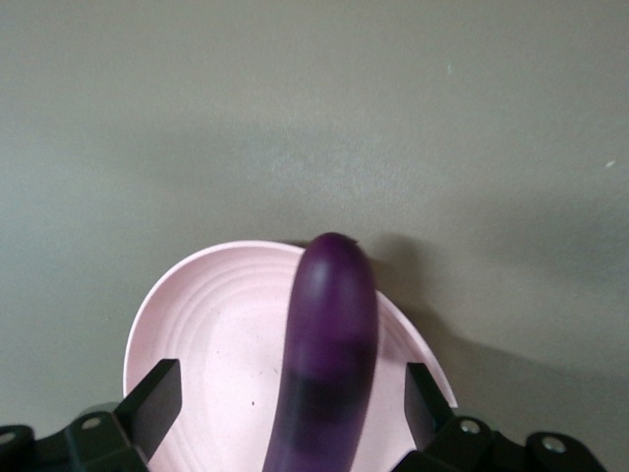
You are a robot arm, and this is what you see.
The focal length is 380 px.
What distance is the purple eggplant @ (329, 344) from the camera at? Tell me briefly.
Somewhere near 141 mm.
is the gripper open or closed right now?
it's open
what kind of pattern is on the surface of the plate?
it has faint circular ridges going around it.
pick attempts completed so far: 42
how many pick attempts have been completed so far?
42 pick attempts
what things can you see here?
an eggplant, a pink plate and gripper fingers
